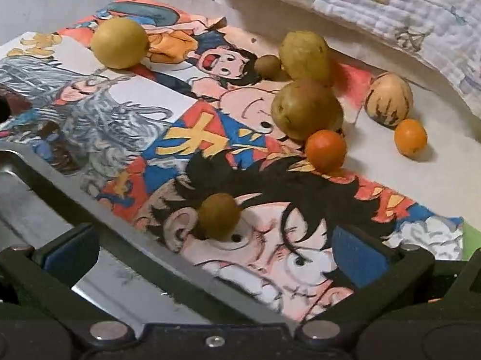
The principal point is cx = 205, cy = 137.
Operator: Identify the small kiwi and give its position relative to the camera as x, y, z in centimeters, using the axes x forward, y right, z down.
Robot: [22.6, 0.2, 4.9]
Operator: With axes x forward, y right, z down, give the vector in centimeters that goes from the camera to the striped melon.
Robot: [32.5, 17.0, -3.7]
